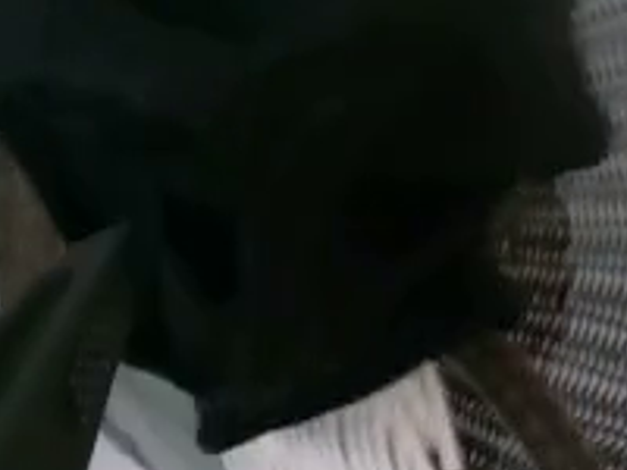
(1) How much extra depth does the spot at pixel 390,424 have over the spot at pixel 330,198 in mm? Return JSON.
Solution: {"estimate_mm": 57}
(2) closer to camera: the spot at pixel 606,336 or the spot at pixel 170,180? Return JSON.
Solution: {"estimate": "spot at pixel 170,180"}
(3) Work out how far the spot at pixel 208,92 is from the camera's viewpoint. Use mm. Return JSON.
Solution: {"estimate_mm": 180}
(4) I'd like the distance from the camera to the spot at pixel 26,86. Use mm. Return JSON.
Solution: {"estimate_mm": 210}
(5) At what distance from the camera does the spot at pixel 242,173 appear in mm? Return JSON.
Solution: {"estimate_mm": 186}
(6) What is the direct line distance between the spot at pixel 390,424 and the spot at pixel 330,198 in mm? Return JSON.
Solution: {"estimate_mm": 79}
